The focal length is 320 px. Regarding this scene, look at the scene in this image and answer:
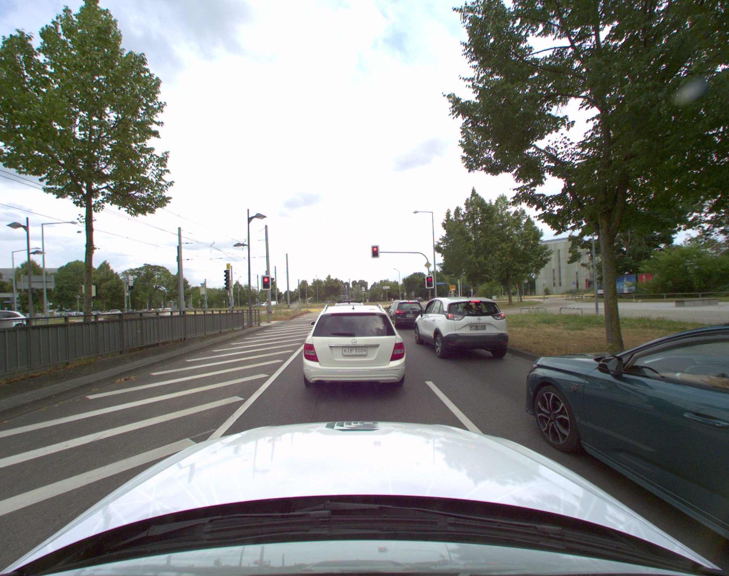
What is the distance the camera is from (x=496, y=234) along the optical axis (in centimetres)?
3214

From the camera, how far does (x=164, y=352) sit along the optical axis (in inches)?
334

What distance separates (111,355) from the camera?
22.5 ft

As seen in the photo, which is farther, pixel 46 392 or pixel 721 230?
pixel 721 230

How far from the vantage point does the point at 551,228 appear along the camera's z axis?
9421 millimetres

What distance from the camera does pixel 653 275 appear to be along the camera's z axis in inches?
1801

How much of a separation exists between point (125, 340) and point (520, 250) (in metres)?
37.8

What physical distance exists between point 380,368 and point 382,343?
38 centimetres

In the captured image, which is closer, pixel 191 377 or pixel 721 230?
pixel 191 377

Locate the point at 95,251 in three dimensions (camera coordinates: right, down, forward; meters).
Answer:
(-6.08, -0.80, 6.94)

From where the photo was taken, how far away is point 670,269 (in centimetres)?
4115

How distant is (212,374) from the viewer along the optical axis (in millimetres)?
6416

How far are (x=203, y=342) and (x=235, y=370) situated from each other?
456 cm

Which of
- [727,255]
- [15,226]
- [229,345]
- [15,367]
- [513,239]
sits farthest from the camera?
[727,255]

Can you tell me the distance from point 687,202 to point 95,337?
48.1ft

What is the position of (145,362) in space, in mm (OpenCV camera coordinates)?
(-5081, 1696, 7066)

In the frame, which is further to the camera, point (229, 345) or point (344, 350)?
point (229, 345)

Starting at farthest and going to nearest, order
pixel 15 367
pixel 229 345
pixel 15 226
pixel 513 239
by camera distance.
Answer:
pixel 513 239
pixel 15 226
pixel 229 345
pixel 15 367

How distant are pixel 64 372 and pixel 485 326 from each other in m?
8.74

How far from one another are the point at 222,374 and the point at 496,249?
97.8 ft

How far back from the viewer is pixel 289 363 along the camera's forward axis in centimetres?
763

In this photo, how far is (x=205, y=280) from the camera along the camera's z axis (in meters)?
34.0

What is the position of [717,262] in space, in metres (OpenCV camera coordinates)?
(38.11, -2.65, 37.04)
